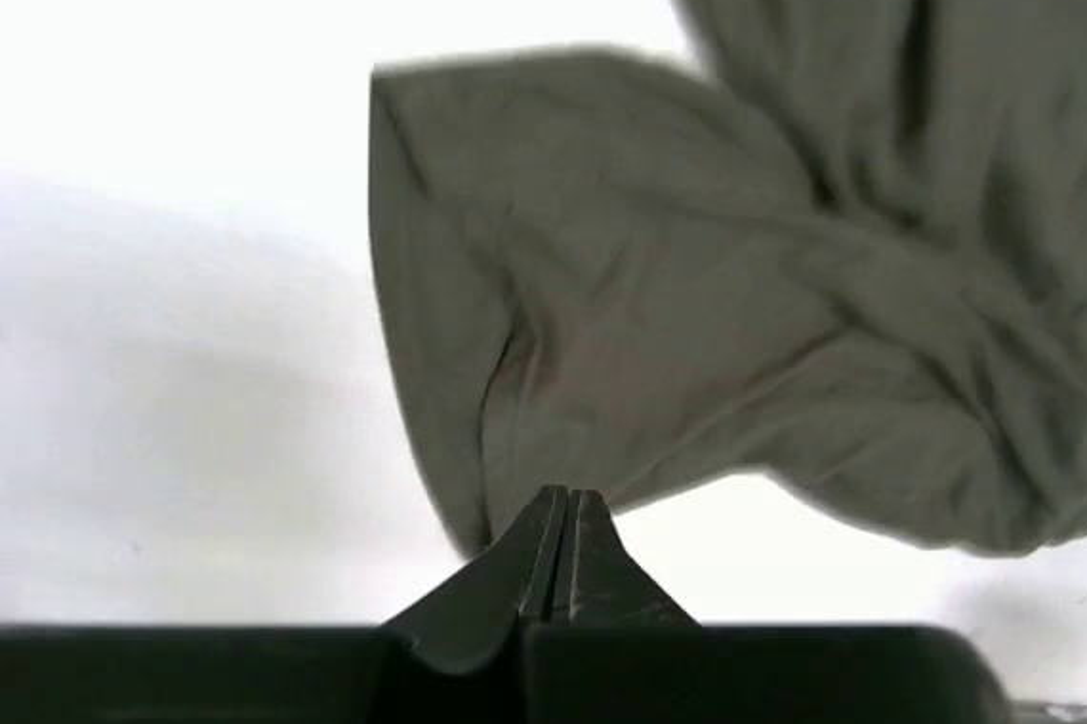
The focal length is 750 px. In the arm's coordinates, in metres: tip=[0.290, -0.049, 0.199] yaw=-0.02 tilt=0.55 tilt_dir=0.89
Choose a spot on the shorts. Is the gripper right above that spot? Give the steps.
Shorts: pixel (763, 319)
Spot straight below the gripper: (422, 269)
Error right in the picture ≈ 0.163 m
Error up in the picture ≈ -0.038 m
Picture right, in the arm's axes = (cos(yaw), sin(yaw)) = (cos(-0.02), sin(-0.02)) = (1.000, -0.020)
Picture up, in the arm's axes = (-sin(yaw), cos(yaw)) = (0.020, 1.000)
Move = error right · picture right + error up · picture up = 0.163 · (1.000, -0.020) + (-0.038) · (0.020, 1.000) = (0.162, -0.041) m
New position = tip + move = (0.290, -0.049) + (0.162, -0.041) = (0.452, -0.090) m
Length of the move = √(0.162² + (-0.041)²) = 0.167 m
Lined up (within 0.02 m)? 0.167 ≥ 0.02, so no
